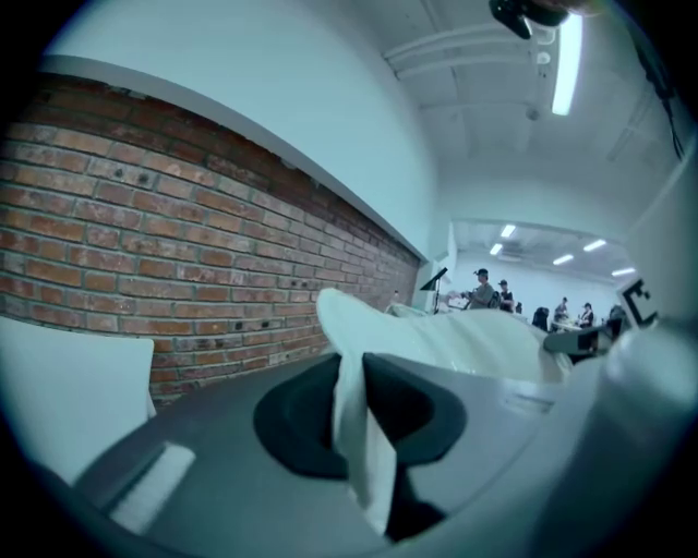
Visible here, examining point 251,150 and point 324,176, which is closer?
point 251,150

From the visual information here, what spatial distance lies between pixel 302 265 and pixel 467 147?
273.5 centimetres

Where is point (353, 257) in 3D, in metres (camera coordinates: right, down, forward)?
(0.019, -0.105, 1.013)

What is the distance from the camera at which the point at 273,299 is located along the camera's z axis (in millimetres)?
629

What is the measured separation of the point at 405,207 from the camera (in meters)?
1.20

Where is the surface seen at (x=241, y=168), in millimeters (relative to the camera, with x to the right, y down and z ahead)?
(-369, -360, 437)

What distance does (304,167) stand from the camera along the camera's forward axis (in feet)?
1.81

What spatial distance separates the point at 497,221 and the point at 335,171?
2.32 metres

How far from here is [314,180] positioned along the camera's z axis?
0.68 metres

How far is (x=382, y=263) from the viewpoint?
52.12 inches

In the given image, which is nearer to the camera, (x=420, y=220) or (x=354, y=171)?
(x=354, y=171)

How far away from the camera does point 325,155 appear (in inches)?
21.40

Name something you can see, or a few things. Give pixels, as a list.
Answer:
- white cloth (359, 429)

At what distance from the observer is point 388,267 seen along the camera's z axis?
144.0 cm

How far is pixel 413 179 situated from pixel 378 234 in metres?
0.65

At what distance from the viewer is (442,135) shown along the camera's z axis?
1.64 metres

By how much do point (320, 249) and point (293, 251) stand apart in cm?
14.9

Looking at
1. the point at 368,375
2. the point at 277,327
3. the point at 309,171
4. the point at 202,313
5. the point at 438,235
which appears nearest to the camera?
the point at 368,375
